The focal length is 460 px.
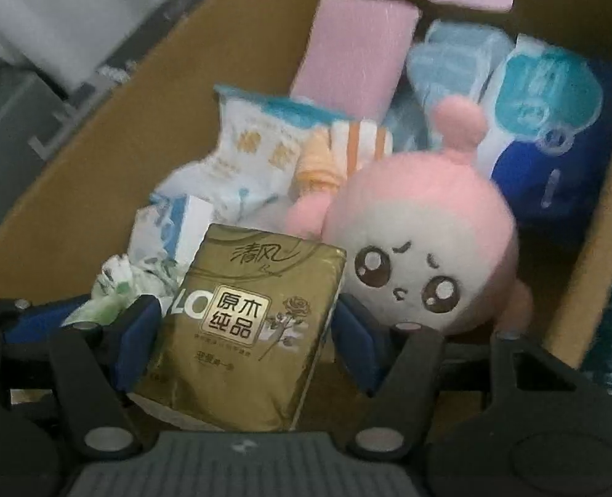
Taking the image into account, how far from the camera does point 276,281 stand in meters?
0.122

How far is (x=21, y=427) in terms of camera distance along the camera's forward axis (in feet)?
0.176

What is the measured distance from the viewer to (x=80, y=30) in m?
1.154

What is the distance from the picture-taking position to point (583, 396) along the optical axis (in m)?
0.067

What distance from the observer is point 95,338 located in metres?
0.091

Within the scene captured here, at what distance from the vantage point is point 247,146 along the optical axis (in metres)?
0.317

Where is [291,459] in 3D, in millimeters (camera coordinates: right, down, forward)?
(-1, 29, 58)

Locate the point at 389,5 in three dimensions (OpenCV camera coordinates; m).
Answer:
(0.070, -0.185, 0.316)

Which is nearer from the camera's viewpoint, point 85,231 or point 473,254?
point 473,254

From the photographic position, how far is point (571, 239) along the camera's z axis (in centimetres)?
23.3

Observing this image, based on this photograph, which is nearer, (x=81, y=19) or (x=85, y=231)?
(x=85, y=231)

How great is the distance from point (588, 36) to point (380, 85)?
0.164m

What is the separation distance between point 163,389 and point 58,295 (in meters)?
0.209

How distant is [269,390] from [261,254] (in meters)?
0.038

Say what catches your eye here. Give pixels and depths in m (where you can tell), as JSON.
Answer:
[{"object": "pink plush toy", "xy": [415, 239], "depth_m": 0.203}, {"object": "gold tissue pack", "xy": [237, 313], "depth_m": 0.119}, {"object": "cloth", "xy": [115, 289]}]

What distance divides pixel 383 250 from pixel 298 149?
12.1 cm

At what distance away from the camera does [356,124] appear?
0.280m

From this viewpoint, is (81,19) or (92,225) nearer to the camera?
(92,225)
